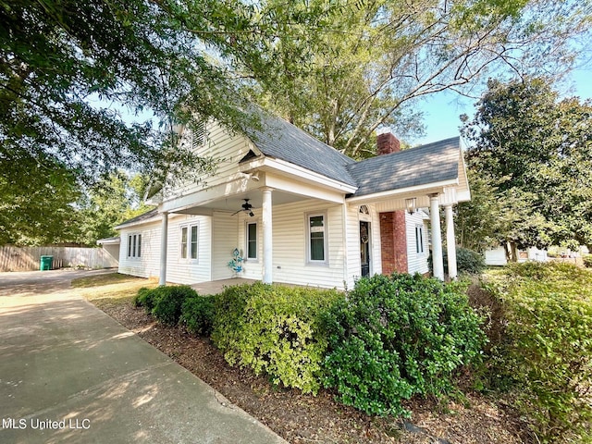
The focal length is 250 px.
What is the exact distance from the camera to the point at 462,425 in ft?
8.07

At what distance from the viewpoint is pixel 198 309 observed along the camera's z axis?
4.74m

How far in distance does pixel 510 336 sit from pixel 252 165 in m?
4.76

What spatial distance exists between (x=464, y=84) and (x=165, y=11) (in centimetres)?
1675

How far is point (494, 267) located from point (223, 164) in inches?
774

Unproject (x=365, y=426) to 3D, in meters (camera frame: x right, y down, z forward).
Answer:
(0.69, 2.02, 2.48)

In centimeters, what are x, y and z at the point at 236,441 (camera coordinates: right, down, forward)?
(-54, 199, 227)

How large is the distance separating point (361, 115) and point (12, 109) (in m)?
17.6

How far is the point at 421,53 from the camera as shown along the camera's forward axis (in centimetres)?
1335

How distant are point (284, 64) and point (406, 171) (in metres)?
4.93

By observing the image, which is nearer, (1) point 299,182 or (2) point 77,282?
(1) point 299,182

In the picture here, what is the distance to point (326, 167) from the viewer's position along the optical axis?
24.5ft

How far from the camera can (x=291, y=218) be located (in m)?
8.88

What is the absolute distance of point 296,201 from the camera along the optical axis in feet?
28.0

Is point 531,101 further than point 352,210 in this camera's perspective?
Yes

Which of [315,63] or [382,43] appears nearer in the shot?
[315,63]

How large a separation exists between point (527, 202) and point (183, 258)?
19398mm

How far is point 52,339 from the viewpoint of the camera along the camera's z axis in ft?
16.3

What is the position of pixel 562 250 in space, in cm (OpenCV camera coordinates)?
(1535, 162, 1445)

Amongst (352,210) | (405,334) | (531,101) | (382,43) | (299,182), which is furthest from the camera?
(531,101)

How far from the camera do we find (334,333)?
9.41 feet

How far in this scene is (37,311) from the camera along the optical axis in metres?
7.18

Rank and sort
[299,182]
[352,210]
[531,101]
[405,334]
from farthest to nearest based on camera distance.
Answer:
1. [531,101]
2. [352,210]
3. [299,182]
4. [405,334]
